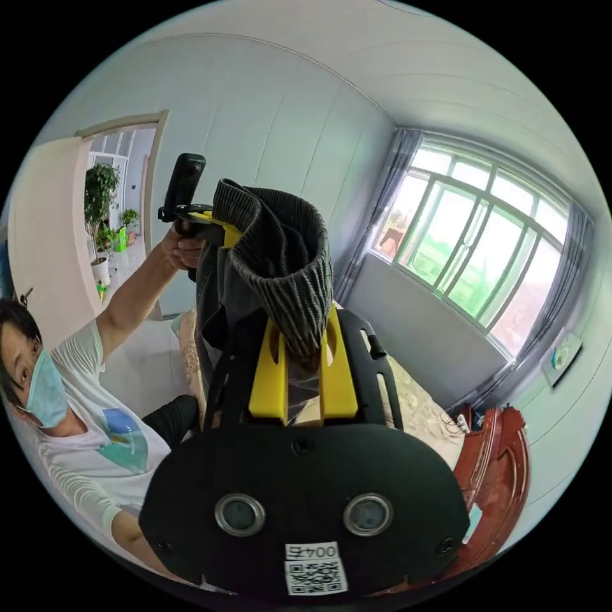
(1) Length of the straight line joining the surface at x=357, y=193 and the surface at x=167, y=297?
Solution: 3.44 metres
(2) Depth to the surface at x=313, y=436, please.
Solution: 0.05 metres
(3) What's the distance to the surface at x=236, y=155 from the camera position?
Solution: 1.52 metres
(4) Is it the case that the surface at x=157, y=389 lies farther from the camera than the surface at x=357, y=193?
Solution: nope
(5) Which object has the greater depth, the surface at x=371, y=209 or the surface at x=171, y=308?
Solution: the surface at x=371, y=209
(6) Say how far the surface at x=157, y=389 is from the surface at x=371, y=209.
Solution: 4.17 metres
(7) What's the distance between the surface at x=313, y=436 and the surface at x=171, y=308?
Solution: 3.02 metres
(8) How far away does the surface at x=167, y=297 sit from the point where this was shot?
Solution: 2.12 metres
